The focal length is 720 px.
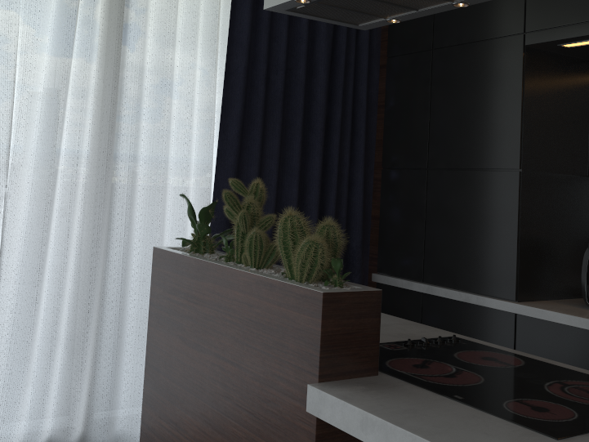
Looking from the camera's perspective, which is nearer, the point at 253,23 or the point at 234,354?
the point at 234,354

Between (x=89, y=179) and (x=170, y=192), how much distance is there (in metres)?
0.39

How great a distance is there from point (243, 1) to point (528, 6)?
1.33 meters

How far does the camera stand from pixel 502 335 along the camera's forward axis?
3196 millimetres

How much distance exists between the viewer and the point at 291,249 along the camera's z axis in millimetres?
1857

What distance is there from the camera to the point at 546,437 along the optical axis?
4.65 ft

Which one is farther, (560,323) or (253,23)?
(253,23)

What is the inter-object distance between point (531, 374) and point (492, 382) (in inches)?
6.4

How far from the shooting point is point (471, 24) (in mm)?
3333

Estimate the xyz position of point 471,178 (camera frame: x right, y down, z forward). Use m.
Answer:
(0.82, -0.20, 3.34)

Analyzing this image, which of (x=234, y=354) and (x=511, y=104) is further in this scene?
(x=511, y=104)

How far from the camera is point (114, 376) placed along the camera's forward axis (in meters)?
3.27

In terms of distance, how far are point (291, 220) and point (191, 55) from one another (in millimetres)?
1737

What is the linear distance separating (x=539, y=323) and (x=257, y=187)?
4.85 feet

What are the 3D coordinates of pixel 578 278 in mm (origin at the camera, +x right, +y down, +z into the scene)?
(1301, 258, 3359)

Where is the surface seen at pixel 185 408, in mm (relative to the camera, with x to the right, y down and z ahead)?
(-334, 568, 2298)

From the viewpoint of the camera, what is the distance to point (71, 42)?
118 inches

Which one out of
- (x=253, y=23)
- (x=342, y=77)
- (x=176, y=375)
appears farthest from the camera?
(x=342, y=77)

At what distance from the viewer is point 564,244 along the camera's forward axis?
3289 mm

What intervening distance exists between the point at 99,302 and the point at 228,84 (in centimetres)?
115

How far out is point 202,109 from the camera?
3419 mm

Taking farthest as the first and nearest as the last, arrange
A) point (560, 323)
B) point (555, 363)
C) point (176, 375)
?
1. point (560, 323)
2. point (176, 375)
3. point (555, 363)

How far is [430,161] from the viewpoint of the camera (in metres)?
3.57
